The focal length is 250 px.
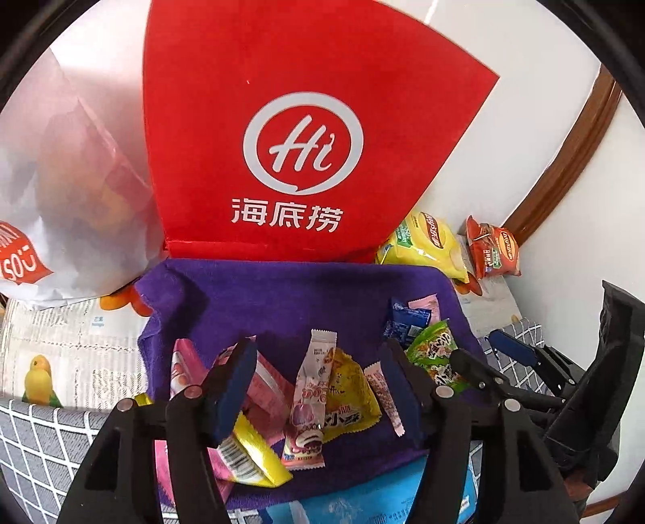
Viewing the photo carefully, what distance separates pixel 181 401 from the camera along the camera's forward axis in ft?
0.218

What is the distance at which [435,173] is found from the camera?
0.585ft

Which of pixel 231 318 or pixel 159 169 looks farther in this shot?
pixel 231 318

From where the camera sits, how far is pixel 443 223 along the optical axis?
14.62 inches

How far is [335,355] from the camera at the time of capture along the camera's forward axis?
0.595 ft

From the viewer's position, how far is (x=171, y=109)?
105 millimetres

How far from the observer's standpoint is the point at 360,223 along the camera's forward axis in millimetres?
225

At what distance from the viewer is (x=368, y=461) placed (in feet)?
0.567

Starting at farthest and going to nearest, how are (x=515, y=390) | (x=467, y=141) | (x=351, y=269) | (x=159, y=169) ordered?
1. (x=467, y=141)
2. (x=351, y=269)
3. (x=159, y=169)
4. (x=515, y=390)

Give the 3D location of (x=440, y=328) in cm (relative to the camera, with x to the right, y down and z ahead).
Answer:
(13.4, 5.3, 24.5)

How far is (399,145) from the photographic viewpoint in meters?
0.156

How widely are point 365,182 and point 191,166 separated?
0.134 m

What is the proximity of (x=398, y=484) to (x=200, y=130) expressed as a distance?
283 mm

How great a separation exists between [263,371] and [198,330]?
8.8cm

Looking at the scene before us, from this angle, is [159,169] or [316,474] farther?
[316,474]

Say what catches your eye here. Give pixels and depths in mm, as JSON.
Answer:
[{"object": "purple towel", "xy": [282, 298], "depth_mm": 254}]

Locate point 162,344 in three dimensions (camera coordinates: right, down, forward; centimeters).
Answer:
(-12.4, 5.1, 16.4)

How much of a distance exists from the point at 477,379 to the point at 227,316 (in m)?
0.223
